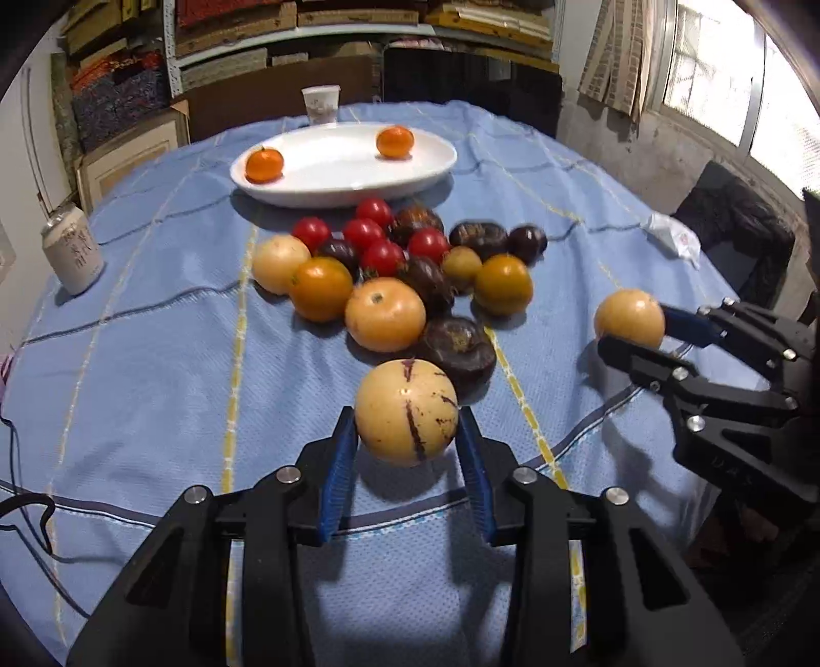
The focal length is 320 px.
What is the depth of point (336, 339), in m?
0.181
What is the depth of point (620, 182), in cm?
120.7
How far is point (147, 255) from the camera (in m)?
0.237
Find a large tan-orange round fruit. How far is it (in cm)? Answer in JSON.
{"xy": [405, 411], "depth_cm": 10.2}
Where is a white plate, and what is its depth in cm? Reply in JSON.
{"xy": [334, 165], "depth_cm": 34.0}
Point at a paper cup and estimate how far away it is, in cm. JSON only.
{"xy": [320, 98], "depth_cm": 44.3}
